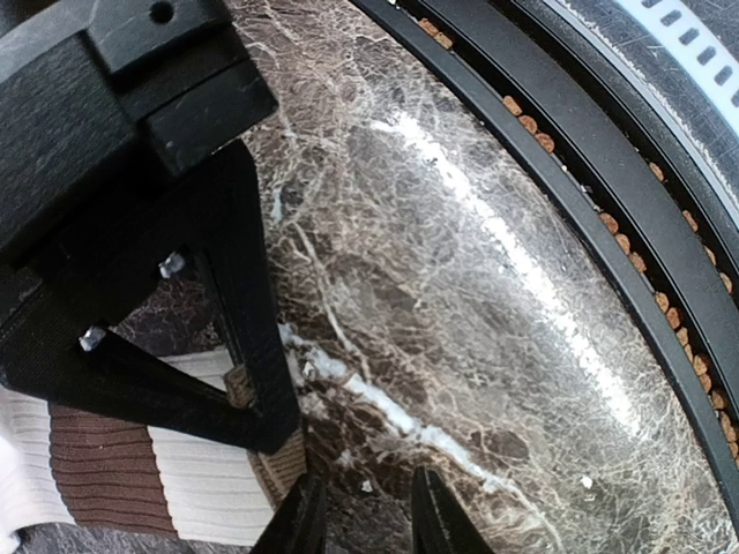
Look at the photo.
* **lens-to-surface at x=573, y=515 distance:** 3.9 inches
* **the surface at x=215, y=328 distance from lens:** 4.9 inches
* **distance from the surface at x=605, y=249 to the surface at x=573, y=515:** 3.4 inches
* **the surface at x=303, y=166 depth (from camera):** 4.9 inches
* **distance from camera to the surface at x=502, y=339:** 4.3 inches
